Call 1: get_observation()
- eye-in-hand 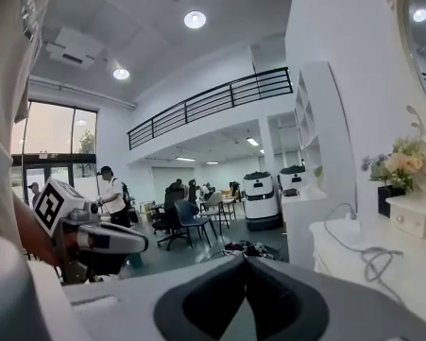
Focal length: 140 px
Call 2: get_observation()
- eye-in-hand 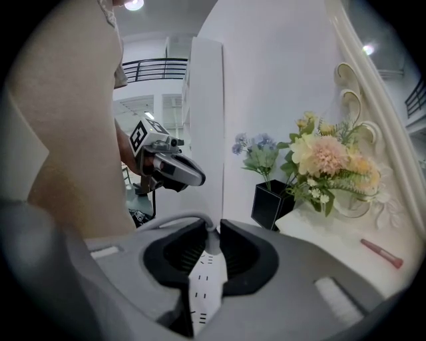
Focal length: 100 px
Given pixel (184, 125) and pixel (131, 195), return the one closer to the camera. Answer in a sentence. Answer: Out of pixel (184, 125) and pixel (131, 195), closest to the camera is pixel (184, 125).
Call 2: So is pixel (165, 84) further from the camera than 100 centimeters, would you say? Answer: Yes
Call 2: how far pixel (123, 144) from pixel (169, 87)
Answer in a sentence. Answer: The straight-line distance between pixel (123, 144) and pixel (169, 87) is 342 centimeters.
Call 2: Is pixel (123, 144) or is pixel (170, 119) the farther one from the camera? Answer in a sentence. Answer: Between pixel (123, 144) and pixel (170, 119), the greater distance from the camera belongs to pixel (170, 119).
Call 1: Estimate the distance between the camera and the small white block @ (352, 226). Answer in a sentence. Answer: Seen from the camera, the small white block @ (352, 226) lies at a depth of 37 centimeters.
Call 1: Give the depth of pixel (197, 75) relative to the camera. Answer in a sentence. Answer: From the lens, pixel (197, 75) is about 468 centimeters away.
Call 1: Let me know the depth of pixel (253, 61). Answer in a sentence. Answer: In camera coordinates, pixel (253, 61) has a depth of 377 centimeters.
